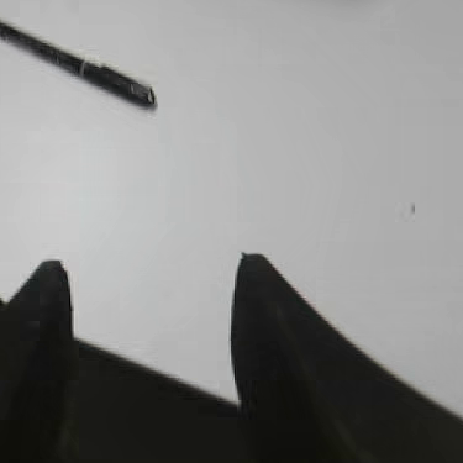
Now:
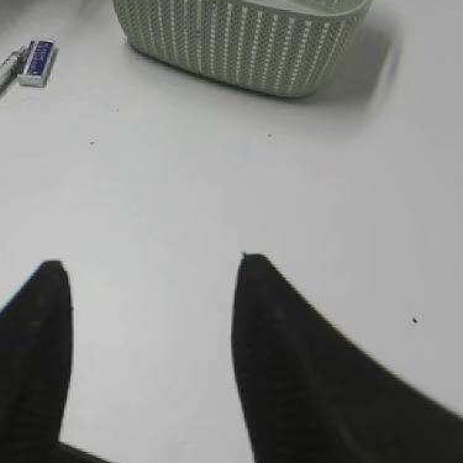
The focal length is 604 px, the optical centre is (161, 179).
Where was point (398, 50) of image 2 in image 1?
out of view
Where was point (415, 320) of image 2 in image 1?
[413, 206]
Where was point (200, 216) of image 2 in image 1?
[196, 88]
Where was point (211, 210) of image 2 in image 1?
[208, 81]
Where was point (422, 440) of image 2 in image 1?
on the gripper
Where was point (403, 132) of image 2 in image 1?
out of view
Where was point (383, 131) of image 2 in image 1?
out of view
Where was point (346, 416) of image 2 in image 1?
on the gripper
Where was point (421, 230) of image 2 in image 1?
[430, 105]
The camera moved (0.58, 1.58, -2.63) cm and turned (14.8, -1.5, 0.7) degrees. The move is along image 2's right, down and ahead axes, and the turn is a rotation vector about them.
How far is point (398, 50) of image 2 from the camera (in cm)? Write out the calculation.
Same point in image 1: out of view, so can't triangulate
Estimated depth ~ 49.9 cm
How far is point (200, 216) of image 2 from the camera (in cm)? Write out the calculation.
Same point in image 1: (196, 88)
Lens distortion: small
With the camera's turn undone = (196, 88) rotated by (-14.8, 1.5, -0.7) degrees = (212, 244)
Disparity in y = 244 - 216 = 28 px
Pixels from centre = 244 - 179 = 65 px
Depth = (focal length * move down - pixels from centre * move ahead) / disparity = (604 * 1.58 - 65 * (-2.63)) / 28 = (954.32 - (-170.95)) / 28 = 1125.27 / 28 = 40.2 cm
